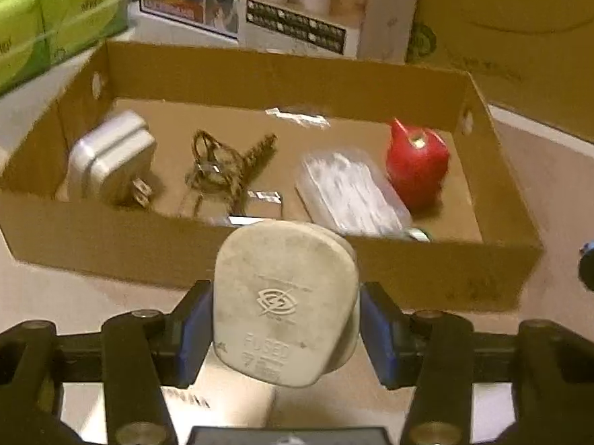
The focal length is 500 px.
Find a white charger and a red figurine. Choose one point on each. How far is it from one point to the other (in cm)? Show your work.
White charger: pixel (112, 165), depth ≈ 30.3 cm
Red figurine: pixel (416, 156), depth ≈ 32.9 cm
Gap across the image ≈ 19.7 cm
Depth gap = 32.9 - 30.3 = 2.6 cm
Distance = √(gap across the image² + depth gap²) = √(19.7² + 2.6²) = 19.9 cm
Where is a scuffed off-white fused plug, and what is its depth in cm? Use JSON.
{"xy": [284, 302], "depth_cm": 13.6}
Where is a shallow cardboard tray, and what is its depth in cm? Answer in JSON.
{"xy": [169, 232], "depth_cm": 26.3}
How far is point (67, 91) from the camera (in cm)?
35.3
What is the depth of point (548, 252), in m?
0.346
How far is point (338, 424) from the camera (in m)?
0.238
